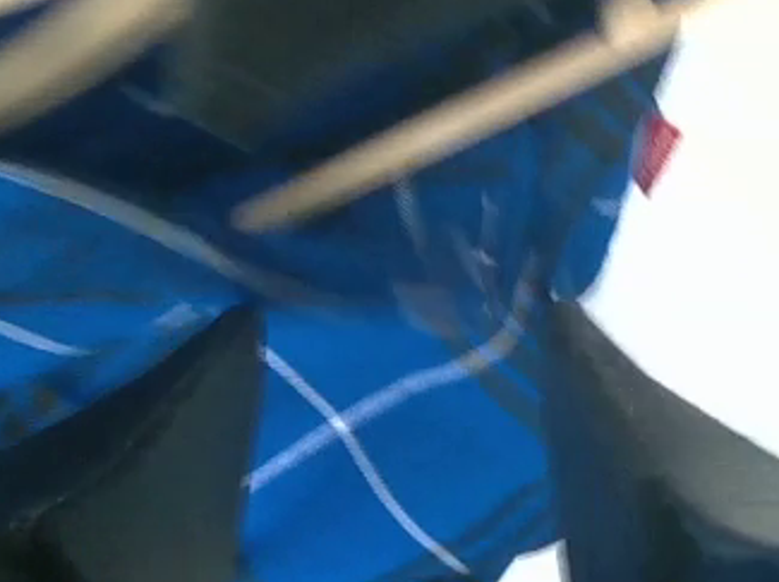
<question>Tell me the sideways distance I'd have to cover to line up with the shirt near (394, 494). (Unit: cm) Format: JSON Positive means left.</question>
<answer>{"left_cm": 0.7}</answer>
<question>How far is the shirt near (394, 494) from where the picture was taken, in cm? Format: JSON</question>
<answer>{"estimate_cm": 24.6}</answer>
